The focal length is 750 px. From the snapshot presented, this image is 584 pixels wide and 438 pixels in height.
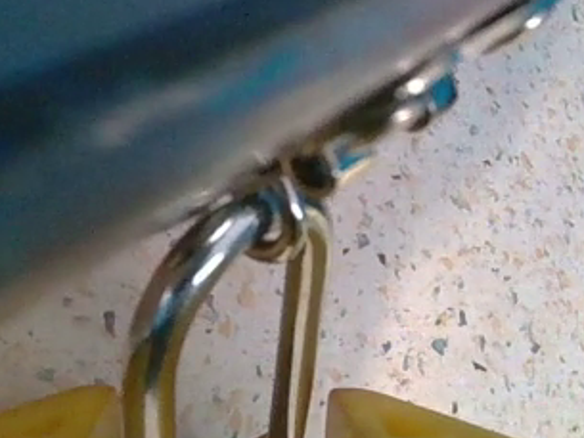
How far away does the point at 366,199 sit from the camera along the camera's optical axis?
14.9 cm

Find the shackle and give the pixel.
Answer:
(167, 339)

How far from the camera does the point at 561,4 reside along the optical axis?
0.741 feet

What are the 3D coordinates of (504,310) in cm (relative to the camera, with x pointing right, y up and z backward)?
(4.5, -1.9, -16.9)

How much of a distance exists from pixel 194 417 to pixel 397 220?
6.1 centimetres

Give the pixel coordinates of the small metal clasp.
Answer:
(412, 104)

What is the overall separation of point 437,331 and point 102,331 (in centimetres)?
7.3

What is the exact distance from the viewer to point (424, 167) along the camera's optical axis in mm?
163

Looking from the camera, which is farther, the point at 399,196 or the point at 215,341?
the point at 399,196

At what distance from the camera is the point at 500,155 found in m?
0.18

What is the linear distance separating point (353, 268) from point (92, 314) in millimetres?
54

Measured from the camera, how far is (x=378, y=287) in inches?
5.71

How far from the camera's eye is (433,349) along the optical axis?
0.15m

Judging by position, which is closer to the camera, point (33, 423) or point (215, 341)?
point (33, 423)

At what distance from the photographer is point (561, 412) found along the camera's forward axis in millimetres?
173

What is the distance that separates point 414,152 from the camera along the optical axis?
163mm

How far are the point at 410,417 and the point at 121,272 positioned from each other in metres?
0.05

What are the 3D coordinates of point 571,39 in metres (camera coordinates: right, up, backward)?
(0.082, 0.053, -0.224)
